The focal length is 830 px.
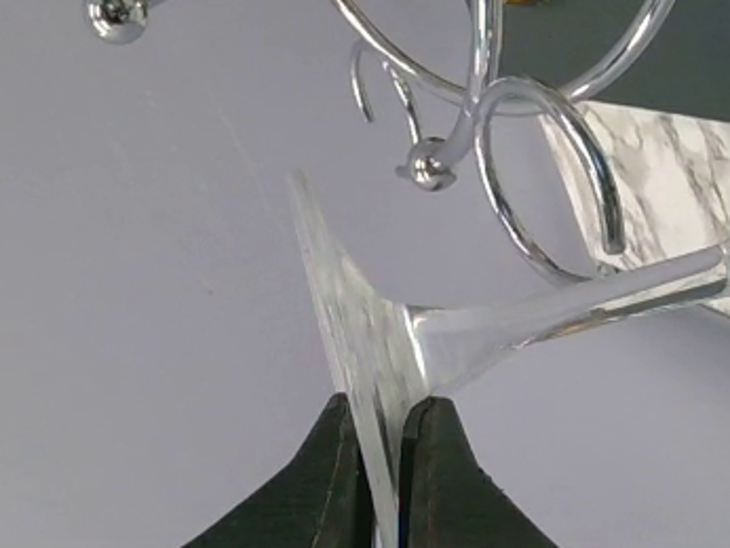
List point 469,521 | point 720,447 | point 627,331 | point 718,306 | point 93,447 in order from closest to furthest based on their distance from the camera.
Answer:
point 469,521, point 720,447, point 718,306, point 93,447, point 627,331

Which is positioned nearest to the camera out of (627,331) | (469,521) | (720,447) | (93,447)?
(469,521)

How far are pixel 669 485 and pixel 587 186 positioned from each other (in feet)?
0.85

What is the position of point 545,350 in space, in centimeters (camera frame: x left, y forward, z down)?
(-17.0, 76.5, 7.3)

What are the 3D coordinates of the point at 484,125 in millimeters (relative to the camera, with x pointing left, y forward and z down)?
(-25, 173, -31)

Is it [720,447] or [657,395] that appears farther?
[657,395]

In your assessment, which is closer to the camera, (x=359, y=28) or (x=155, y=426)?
(x=359, y=28)

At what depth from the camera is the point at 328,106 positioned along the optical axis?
2.165 ft

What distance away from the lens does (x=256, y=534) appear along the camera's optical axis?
8.4 cm

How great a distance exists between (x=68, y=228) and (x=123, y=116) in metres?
0.09

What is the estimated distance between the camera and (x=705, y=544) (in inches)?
20.08

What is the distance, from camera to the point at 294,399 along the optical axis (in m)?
0.72

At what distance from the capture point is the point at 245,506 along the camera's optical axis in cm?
9.3

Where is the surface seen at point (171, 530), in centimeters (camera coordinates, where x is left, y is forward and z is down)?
(16.4, 71.4, 22.0)

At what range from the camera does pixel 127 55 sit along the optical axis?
60.2 centimetres

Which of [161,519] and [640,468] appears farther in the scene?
[161,519]

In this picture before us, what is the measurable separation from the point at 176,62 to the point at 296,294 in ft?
0.67

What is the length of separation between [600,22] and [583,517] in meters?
0.34

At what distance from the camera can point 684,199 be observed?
22.60 inches

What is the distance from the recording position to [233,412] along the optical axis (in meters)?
0.70

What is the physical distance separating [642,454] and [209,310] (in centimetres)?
35.5

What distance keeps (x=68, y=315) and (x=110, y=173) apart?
11.1 centimetres

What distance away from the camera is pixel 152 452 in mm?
689
